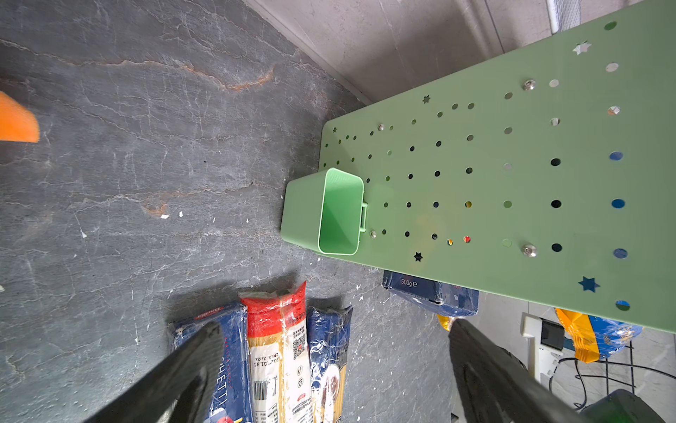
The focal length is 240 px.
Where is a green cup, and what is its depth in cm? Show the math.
Position in the image: (336, 230)
Edges: (283, 205), (365, 215)
Size in the image = √((365 - 283)² + (215 - 205)²) = 83 px
Real size ≈ 11.2 cm
Distance from the camera = focal length × real size / size in the image = 240 × 11.2 / 83 = 32.4 cm
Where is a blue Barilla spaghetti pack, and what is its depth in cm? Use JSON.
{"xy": [231, 403], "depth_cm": 25.0}
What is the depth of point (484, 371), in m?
0.080
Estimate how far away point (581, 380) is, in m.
0.597
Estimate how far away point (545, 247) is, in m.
0.176
